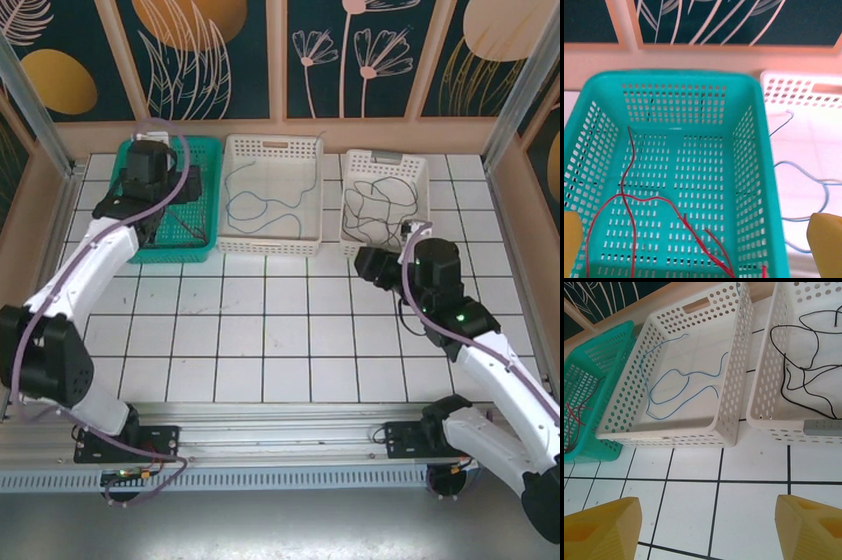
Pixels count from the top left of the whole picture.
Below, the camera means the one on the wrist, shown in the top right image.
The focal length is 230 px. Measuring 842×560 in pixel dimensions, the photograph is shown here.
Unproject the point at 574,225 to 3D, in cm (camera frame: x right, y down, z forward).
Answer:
(-5.1, 3.4, 8.7)

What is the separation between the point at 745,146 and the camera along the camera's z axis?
33.2 centimetres

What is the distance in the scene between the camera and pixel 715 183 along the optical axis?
361mm

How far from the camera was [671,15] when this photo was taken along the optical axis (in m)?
0.335

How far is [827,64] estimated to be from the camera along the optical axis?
1.323ft

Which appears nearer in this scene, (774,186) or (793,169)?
(774,186)

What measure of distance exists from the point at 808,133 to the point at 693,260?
287mm

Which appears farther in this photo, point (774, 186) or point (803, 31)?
point (803, 31)

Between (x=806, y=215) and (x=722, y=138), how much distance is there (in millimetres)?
175

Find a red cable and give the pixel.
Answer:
(622, 194)

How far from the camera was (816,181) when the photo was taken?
36.7 cm

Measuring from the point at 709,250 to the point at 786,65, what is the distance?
0.325m

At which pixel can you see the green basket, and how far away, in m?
[680, 87], 0.356 m

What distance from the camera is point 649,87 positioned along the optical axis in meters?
0.357

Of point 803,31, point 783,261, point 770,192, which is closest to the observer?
point 783,261

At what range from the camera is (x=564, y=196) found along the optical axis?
0.266 metres

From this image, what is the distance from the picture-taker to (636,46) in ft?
1.245

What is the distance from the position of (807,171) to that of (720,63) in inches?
9.13

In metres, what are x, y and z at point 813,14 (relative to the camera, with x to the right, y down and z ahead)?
(0.157, -0.177, 0.332)
